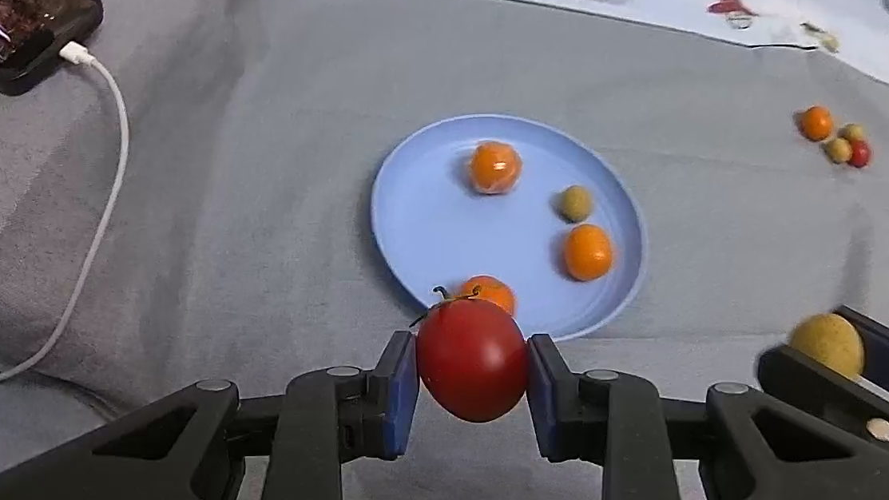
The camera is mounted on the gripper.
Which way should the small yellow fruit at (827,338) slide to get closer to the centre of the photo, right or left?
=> Left.
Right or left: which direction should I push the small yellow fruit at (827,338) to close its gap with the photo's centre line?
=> Left.
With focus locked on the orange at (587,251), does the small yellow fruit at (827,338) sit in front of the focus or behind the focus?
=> In front of the focus.
